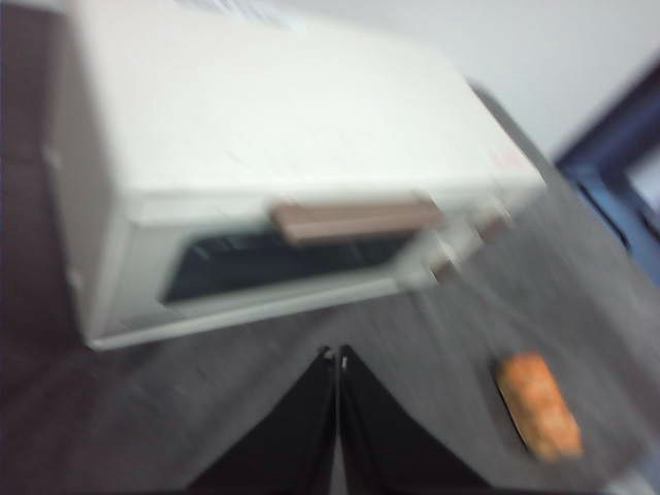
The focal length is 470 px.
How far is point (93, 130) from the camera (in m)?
0.246
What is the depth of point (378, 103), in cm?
36.6
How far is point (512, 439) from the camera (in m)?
0.500
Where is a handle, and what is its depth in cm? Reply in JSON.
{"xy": [303, 224], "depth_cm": 26.7}
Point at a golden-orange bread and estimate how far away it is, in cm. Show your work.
Pixel: (547, 425)
Opposite edges: (514, 422), (562, 397)
Size in the image = √((562 - 514)² + (422 - 397)²) = 54 px
Real size ≈ 5.6 cm
Depth = focal length × real size / size in the image = 470 × 5.6 / 54 = 48.7 cm
